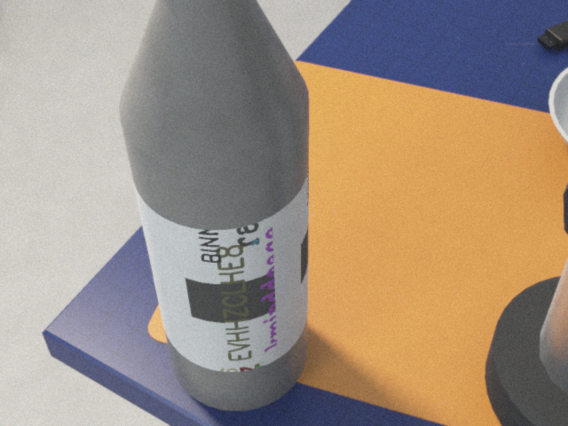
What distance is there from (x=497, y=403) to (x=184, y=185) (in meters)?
0.217

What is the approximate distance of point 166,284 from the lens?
16.01 inches

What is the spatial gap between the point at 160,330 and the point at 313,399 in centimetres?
9.7

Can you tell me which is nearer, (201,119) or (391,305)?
(201,119)

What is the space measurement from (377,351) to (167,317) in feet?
0.419

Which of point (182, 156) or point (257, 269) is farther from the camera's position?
point (257, 269)

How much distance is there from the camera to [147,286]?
1.735ft

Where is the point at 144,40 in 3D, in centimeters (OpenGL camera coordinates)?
(-5.2, 6.4, -33.0)

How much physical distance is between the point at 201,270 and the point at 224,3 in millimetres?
123

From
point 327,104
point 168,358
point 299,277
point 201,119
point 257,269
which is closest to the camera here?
point 201,119

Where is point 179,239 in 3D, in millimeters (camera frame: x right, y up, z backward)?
(-43, -11, -370)

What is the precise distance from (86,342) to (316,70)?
0.877 feet

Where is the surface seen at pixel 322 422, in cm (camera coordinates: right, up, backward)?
(2.0, -11.0, -46.9)

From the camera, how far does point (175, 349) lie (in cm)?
45.4

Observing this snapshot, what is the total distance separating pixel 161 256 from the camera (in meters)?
0.390

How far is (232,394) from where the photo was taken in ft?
1.510

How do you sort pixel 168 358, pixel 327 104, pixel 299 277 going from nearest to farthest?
pixel 299 277
pixel 168 358
pixel 327 104

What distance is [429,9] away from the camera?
2.296 feet

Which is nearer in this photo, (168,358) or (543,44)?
(168,358)

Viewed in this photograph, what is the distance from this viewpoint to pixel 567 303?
1.339 ft

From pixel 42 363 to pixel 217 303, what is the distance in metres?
1.011

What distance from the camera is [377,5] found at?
70.4cm

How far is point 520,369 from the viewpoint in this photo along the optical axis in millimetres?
447
